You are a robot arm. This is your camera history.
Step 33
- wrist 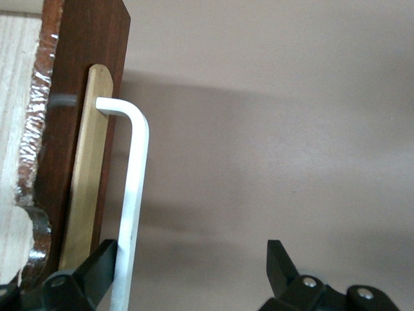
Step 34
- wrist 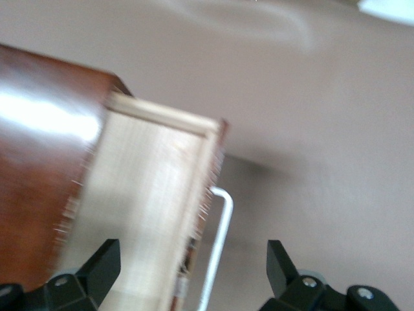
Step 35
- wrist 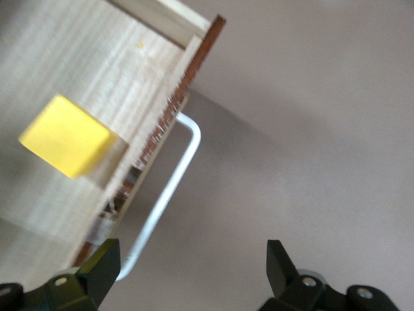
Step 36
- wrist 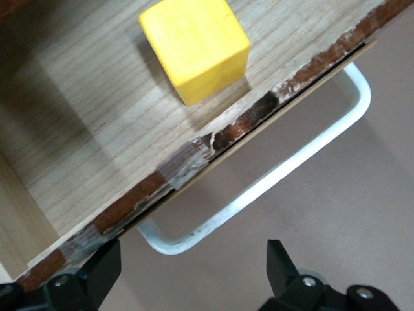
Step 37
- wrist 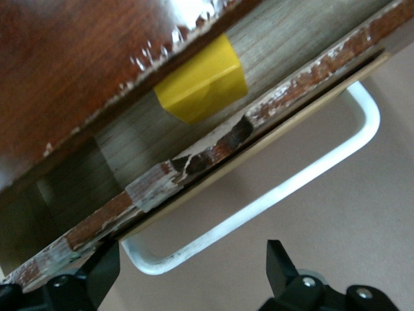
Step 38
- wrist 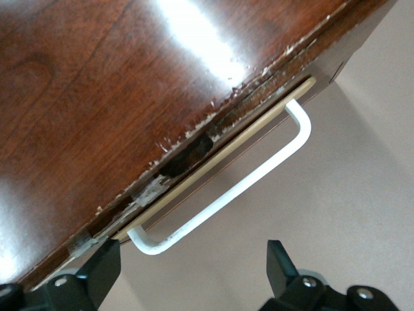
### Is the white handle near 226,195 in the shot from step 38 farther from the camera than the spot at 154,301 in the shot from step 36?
Nope.

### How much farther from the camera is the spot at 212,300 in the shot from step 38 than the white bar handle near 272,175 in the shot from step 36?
13.7 cm.

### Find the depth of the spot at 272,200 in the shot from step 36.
30.0 cm.

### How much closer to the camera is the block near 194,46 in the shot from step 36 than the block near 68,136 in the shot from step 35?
5.3 cm.

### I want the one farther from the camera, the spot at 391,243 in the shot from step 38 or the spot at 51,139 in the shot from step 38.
The spot at 391,243 in the shot from step 38.

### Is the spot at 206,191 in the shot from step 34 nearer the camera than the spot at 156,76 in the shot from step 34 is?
Yep.

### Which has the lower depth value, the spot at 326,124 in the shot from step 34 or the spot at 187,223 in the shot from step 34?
The spot at 187,223 in the shot from step 34.

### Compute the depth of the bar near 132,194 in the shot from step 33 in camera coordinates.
14.3 cm.

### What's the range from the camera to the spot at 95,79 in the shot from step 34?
26.7 cm.

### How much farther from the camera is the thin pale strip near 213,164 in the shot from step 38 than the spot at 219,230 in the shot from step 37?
2.5 cm.

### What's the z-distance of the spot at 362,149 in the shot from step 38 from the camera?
30.7 cm.

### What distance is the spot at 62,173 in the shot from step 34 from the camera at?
25.5 cm.

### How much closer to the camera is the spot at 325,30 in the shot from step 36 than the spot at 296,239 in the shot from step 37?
9.2 cm.

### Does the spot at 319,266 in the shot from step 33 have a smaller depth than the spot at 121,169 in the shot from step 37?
Nope.

